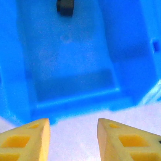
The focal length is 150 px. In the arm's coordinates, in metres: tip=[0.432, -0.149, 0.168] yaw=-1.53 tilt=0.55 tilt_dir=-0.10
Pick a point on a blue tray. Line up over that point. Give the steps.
Blue tray: at (2, 73)
Where the gripper would land: (65, 102)
Error right in the picture ~ -0.056 m
Error up in the picture ~ 0.035 m
Picture right, in the arm's axes = (cos(yaw), sin(yaw)) = (cos(-1.53), sin(-1.53)) = (0.041, -0.999)
Picture up, in the arm's axes = (-sin(yaw), cos(yaw)) = (0.999, 0.041)
Move = error right * picture right + error up * picture up = -0.056 * (0.041, -0.999) + 0.035 * (0.999, 0.041) = (0.033, 0.057) m
Target = tip + move = (0.432, -0.149) + (0.033, 0.057) = (0.465, -0.092) m
Length of the move = sqrt(0.033**2 + 0.057**2) = 0.066 m
Lined up to begin with (within 0.02 m)? 0.066 >= 0.02, so no
